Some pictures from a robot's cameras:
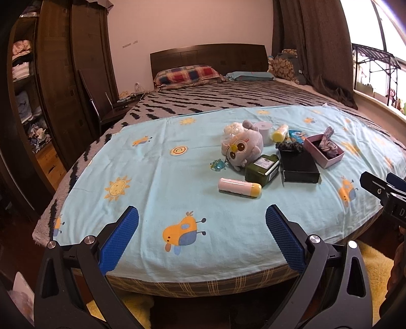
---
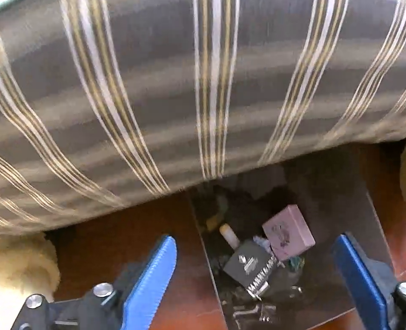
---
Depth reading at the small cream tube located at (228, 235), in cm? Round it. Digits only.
42
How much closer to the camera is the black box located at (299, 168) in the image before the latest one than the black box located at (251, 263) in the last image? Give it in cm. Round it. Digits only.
16
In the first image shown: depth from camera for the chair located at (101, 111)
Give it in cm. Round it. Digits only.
126
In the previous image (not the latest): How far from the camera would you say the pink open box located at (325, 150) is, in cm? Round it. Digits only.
26
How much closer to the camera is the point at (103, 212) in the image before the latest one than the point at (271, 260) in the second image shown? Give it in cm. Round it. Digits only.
16
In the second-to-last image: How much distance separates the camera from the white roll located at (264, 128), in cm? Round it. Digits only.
33
